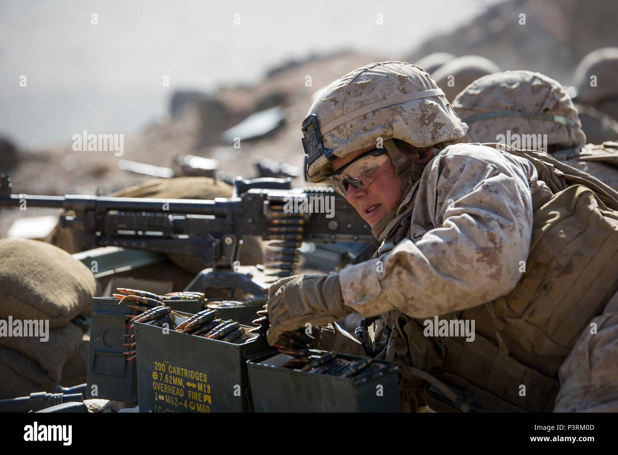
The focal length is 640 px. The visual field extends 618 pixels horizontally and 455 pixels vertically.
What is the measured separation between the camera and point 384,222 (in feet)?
11.3

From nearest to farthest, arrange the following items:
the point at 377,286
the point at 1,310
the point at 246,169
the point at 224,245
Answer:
the point at 377,286 → the point at 1,310 → the point at 224,245 → the point at 246,169

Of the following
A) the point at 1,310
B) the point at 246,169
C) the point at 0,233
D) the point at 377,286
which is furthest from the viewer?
the point at 246,169

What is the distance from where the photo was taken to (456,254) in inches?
96.7

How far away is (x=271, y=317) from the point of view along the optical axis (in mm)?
2918

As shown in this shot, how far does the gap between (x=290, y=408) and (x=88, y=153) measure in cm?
2568

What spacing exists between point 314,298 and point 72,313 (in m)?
2.98

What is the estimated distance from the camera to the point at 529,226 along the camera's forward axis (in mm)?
2623

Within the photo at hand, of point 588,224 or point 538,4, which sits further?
point 538,4

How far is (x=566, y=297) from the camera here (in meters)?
2.73

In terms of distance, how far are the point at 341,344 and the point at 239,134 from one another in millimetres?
21778

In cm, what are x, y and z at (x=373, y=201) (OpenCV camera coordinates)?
(35, -14, 344)

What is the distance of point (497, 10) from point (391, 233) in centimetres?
3198

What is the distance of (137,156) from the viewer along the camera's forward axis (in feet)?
86.3

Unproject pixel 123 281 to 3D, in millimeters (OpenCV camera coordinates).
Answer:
(-2024, 588, 6988)

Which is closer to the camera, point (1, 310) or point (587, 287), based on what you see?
point (587, 287)

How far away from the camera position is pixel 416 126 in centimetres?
333

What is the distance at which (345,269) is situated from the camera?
9.18 feet

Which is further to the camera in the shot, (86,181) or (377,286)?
(86,181)

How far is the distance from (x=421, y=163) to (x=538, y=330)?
107 centimetres

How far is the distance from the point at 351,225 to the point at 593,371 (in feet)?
14.9

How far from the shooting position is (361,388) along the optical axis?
2.52 m

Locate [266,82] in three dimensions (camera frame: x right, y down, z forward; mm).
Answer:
(-2330, -8044, 35500)
